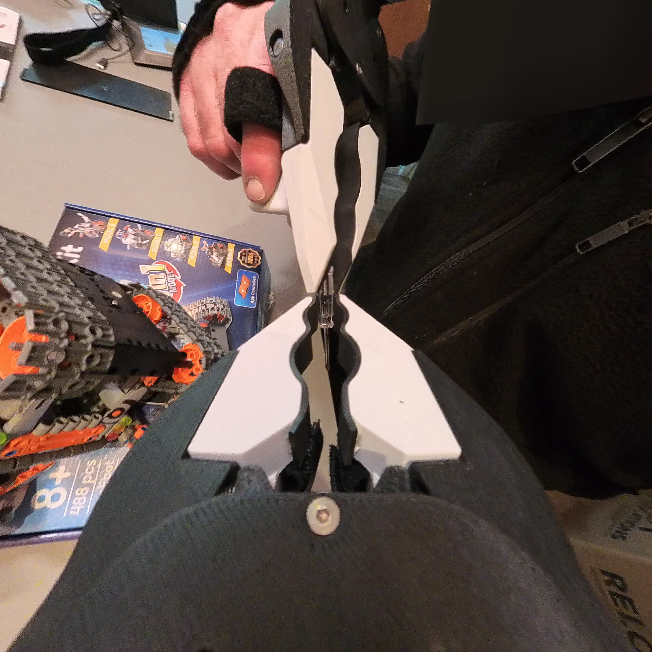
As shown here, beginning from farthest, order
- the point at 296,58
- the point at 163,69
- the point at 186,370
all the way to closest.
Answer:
1. the point at 163,69
2. the point at 186,370
3. the point at 296,58

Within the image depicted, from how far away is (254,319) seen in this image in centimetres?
34.3

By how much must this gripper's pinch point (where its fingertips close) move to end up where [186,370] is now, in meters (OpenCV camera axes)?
(-0.123, 0.055, 0.089)

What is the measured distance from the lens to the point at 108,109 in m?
0.441

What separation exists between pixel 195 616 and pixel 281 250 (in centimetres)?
46.6

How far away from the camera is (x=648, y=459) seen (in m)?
0.191

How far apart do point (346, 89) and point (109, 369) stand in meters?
0.214

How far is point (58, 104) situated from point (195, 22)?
18.12 inches

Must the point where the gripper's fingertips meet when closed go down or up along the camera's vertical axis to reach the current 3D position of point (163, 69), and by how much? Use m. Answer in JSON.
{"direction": "up", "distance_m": 0.473}

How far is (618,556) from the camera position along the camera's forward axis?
4.236 feet

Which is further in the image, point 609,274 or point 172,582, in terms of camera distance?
point 609,274

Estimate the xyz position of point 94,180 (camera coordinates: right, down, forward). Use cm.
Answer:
(-33.0, -20.8, 39.0)

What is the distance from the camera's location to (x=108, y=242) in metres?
0.310

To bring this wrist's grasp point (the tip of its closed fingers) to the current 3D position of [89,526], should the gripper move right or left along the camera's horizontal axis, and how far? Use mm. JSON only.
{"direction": "left", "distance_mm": 45}

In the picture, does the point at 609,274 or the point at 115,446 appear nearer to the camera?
the point at 609,274

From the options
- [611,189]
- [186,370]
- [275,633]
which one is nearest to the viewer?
[275,633]

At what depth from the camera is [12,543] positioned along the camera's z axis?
0.206 m

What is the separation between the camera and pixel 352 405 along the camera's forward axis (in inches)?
2.94

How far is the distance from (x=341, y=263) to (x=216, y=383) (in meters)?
0.092

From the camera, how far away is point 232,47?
13.7 centimetres

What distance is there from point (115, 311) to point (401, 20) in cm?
80.7

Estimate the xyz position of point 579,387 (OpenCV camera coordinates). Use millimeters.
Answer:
(189, 46, 204)

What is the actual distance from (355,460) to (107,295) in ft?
0.965

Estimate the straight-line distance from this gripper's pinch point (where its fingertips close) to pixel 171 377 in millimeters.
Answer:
177

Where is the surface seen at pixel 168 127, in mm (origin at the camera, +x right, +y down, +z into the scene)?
(-272, -343, 472)

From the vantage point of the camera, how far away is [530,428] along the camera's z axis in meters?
0.248
